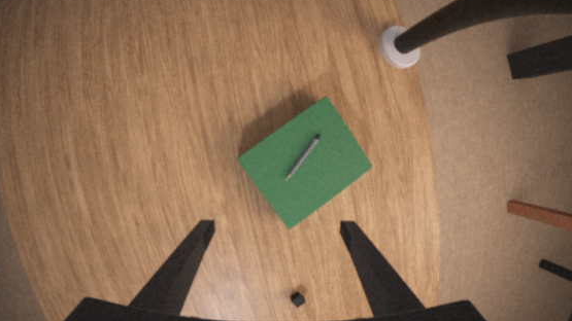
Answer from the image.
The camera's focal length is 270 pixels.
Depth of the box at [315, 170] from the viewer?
435 mm from the camera.
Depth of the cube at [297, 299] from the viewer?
474 mm from the camera.
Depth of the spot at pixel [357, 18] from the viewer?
476 mm from the camera.
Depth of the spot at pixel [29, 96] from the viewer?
396 mm from the camera.
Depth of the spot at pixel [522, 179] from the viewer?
1657 mm from the camera.
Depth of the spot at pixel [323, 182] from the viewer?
437 mm from the camera.
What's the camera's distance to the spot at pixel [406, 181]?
Somewhere near 508 mm.
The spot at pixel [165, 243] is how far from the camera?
457 mm, roughly.
